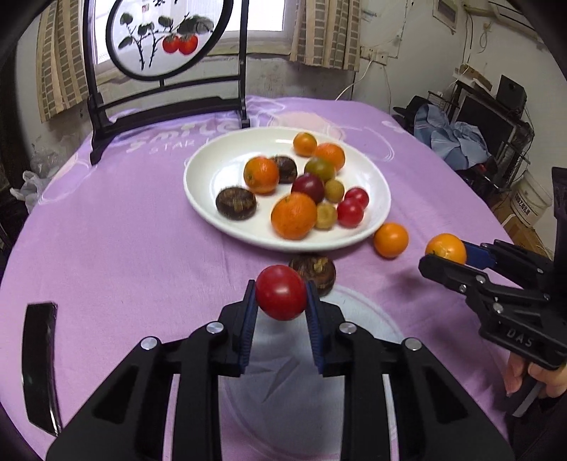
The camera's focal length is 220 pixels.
**In this picture, how far from the camera is the red tomato located at 281,296? A rough figure will do. Use a full sentence.**
The range from the camera to the red tomato located at 281,296 is 105 millimeters.

**What's the range from the camera to the white plate located at 213,167? A rough figure will do. Use a full sentence.**
From the lens, the white plate located at 213,167 is about 278 millimeters away.

**How far away does the spot at pixel 433,93 sit from the point where this was shot? A rough figure will do. Use a full sentence.**
From the viewpoint of this photo, the spot at pixel 433,93 is 922 millimeters away.

**Estimate the camera's range to the dark brown fruit located at 317,271. A rough figure will do. Use a full sentence.**
The camera depth at the dark brown fruit located at 317,271 is 179 millimeters.

**In terms of depth, which comes first from the camera: the spot at pixel 365,357 or the spot at pixel 144,203? Use a full sentence.**
Checking the spot at pixel 365,357 against the spot at pixel 144,203, the one with less depth is the spot at pixel 365,357.

**Can you tell how far the spot at pixel 138,387 is from the camera? A rough figure will do. Use a full sentence.**
Along the camera's viewing axis, the spot at pixel 138,387 is 44 millimeters out.

**Looking at this photo, what's the depth of the spot at pixel 201,154? A rough figure will do. Use a full sentence.**
The camera is separated from the spot at pixel 201,154 by 268 millimeters.

